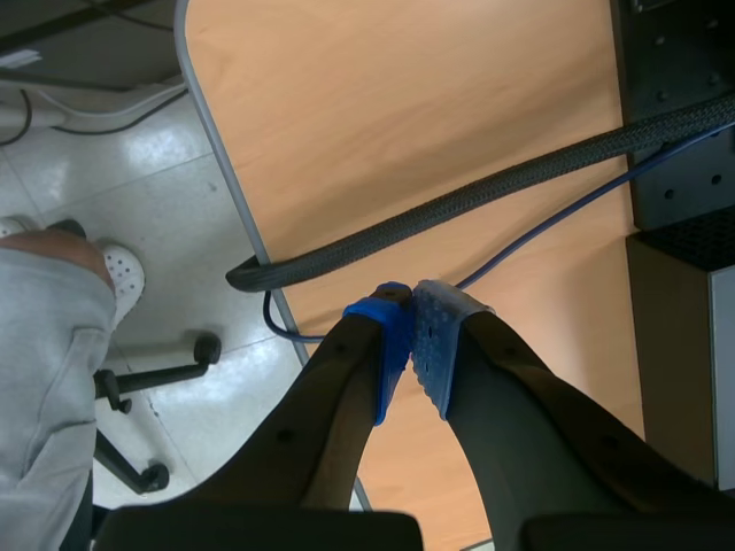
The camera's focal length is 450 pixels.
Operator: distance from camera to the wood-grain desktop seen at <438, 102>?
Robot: Roughly 26.6 centimeters.
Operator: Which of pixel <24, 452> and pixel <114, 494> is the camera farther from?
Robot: Pixel <114, 494>.
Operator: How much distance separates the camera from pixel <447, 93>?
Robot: Roughly 26.4 centimeters.
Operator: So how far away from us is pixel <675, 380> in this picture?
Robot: Roughly 29.1 centimeters.
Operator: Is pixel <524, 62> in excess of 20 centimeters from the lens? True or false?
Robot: True.
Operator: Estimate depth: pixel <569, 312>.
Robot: Roughly 31.9 centimeters.
